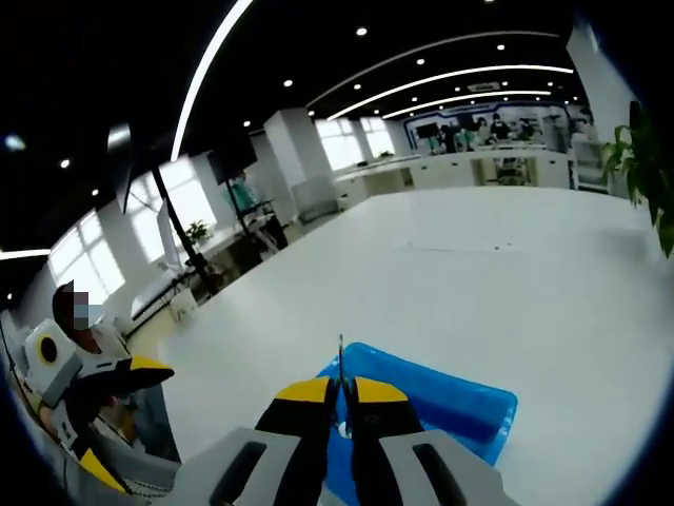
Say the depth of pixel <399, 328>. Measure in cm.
28.2 centimeters.
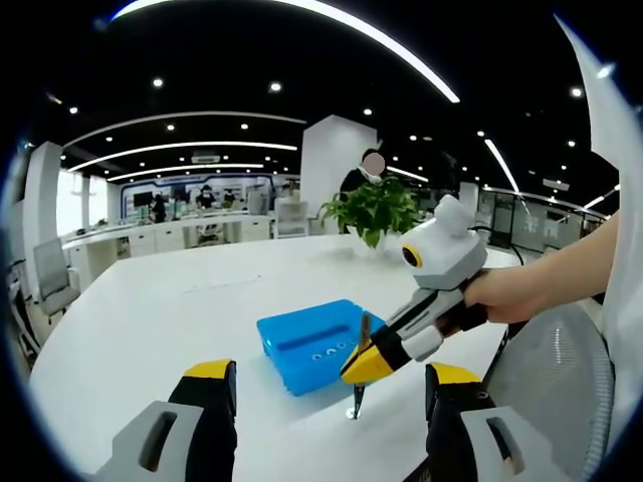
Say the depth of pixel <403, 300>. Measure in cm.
49.3 centimeters.
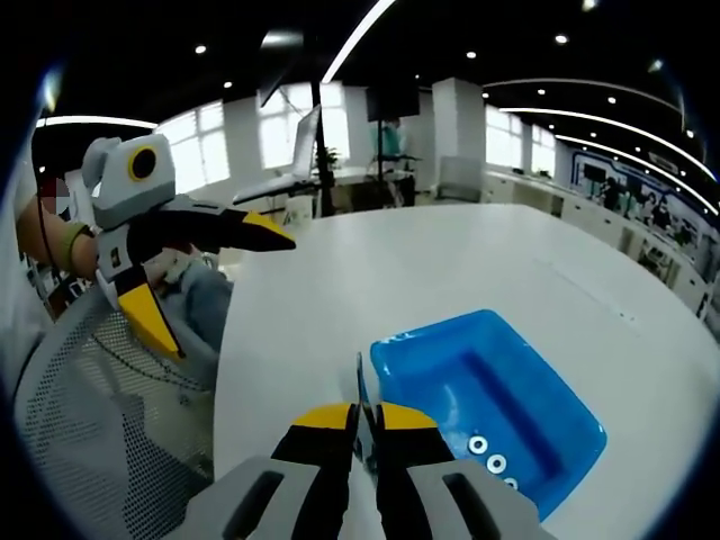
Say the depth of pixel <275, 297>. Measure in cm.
32.7 centimeters.
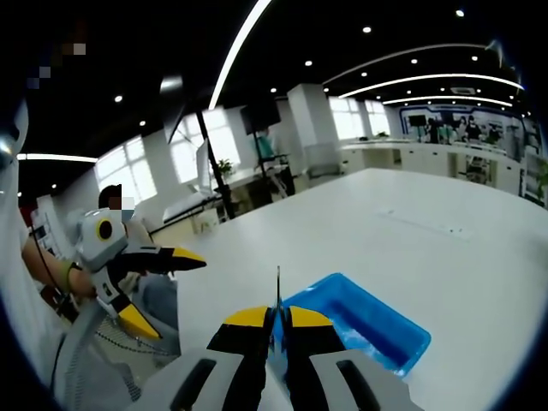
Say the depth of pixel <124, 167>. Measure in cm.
302.1 centimeters.
